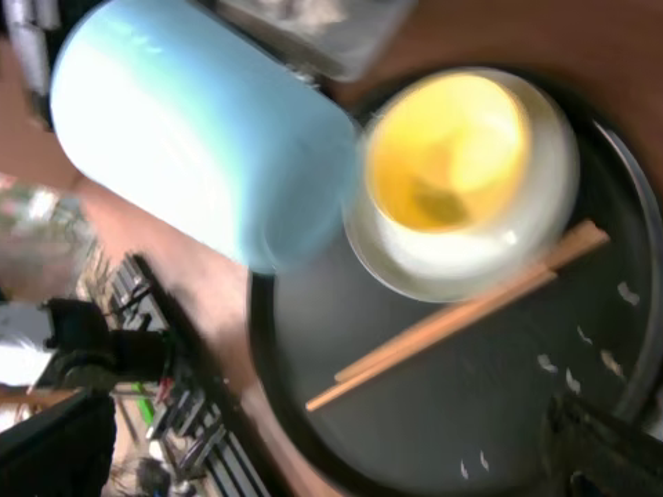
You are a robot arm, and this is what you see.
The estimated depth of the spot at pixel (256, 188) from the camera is 0.132 meters.
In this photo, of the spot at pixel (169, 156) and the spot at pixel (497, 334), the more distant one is the spot at pixel (497, 334).
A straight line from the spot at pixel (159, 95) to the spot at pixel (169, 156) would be 0.019 meters long.
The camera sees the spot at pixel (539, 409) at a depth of 0.302 meters.
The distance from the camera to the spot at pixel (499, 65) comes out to 0.372 meters.
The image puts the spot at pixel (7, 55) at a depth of 0.267 meters.
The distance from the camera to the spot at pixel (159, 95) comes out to 0.138 meters.
